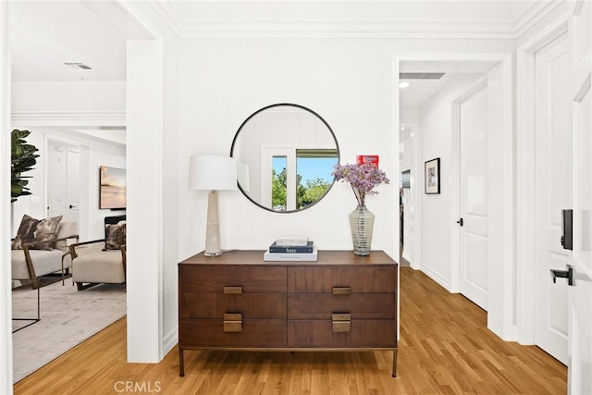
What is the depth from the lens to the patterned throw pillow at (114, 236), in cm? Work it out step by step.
Edge pixels: (119, 222), (119, 249)
Real size across the view ≈ 34.9 cm
Size in pixels = 249 - 222 = 27 px
Focal length ≈ 350 px
Depth = focal length · real size / size in pixels = 350 · 34.9 / 27 = 452.4 cm
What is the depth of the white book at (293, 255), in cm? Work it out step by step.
Edge pixels: (263, 257), (317, 254)
Real size across the view ≈ 36.0 cm
Size in pixels = √((317 - 263)² + (257 - 254)²) = 54 px
Depth = focal length · real size / size in pixels = 350 · 36.0 / 54 = 233.3 cm
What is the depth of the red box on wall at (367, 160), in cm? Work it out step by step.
Edge pixels: (356, 159), (379, 161)
Real size across the view ≈ 17.5 cm
Size in pixels = √((379 - 356)² + (161 - 159)²) = 23 px
Depth = focal length · real size / size in pixels = 350 · 17.5 / 23 = 266.3 cm
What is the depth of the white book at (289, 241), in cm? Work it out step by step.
Edge pixels: (274, 241), (308, 241)
Real size across the view ≈ 23.7 cm
Size in pixels = 308 - 274 = 34 px
Depth = focal length · real size / size in pixels = 350 · 23.7 / 34 = 244.0 cm
